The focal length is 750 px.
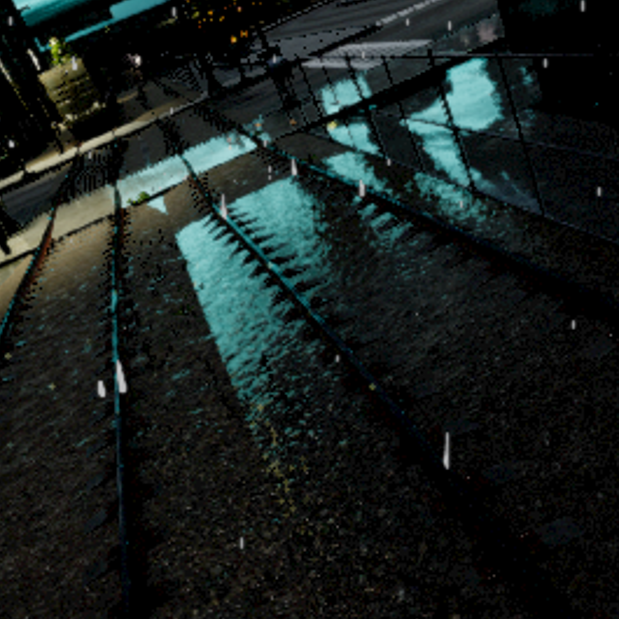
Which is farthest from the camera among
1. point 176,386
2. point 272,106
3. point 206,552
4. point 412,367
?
point 272,106

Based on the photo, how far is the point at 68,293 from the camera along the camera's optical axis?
15.1 meters

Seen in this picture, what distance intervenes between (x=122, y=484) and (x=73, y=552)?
2.25 feet

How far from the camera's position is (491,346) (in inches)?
270

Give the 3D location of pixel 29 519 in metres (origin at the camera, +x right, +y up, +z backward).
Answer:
(-2.71, -2.07, -7.61)

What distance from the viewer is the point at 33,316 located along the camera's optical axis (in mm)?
14497

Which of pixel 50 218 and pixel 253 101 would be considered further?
pixel 253 101

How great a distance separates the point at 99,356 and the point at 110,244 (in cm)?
708

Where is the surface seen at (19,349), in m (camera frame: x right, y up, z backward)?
(-4.72, -0.68, -12.96)

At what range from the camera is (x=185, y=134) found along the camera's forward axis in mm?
32107

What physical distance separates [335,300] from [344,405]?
2578 millimetres

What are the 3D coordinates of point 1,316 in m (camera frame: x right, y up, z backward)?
(-5.99, -0.16, -15.52)

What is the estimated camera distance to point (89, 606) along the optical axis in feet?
19.5

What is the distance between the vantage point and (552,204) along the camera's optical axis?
31.7ft

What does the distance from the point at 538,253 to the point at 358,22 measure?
47.8 metres

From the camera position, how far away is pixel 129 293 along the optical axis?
13.2 meters

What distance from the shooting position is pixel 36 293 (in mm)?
16118

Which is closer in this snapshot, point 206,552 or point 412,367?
point 206,552

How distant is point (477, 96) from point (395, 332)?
12.4m

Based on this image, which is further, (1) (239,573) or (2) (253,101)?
(2) (253,101)

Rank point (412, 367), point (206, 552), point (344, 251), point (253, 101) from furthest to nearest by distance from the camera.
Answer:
point (253, 101) > point (344, 251) > point (412, 367) > point (206, 552)

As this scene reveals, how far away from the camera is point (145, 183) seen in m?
23.5

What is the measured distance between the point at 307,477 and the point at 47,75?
43.7 meters
